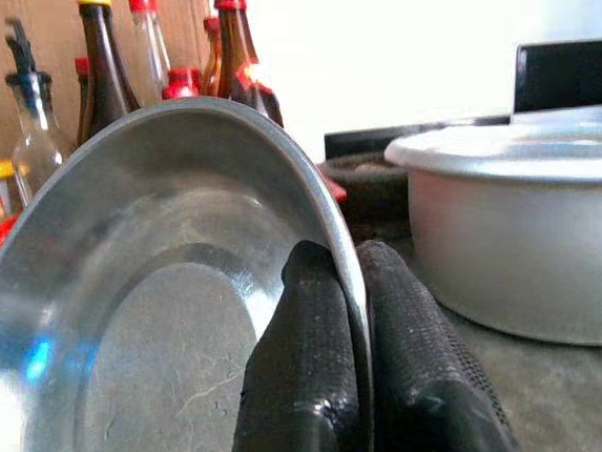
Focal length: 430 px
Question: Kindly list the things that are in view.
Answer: A metal bowl, a second metal vessel, several bottles and dark gripper fingers are in view.

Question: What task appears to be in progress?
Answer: The gripper appears to be picking up or placing a metal bowl.

Question: what depth is the dish located at x=160, y=308 at
In cm, please.
Answer: 15.8

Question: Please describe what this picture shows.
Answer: A gripper with dark, textured fingers holds the rim of a shiny metal bowl, with another metal vessel on the right and several bottles in the background on the left.

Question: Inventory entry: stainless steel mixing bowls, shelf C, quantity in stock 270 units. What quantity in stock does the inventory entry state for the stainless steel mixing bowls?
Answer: 270 units

Question: Is distance camera to the spot at x=498, y=343 smaller than 10 cm? Write 1 for yes and 0 for no.
Answer: 0

Question: Is the spot at x=91, y=339 more distant from the camera than 30 cm? Write 1 for yes and 0 for no.
Answer: 0

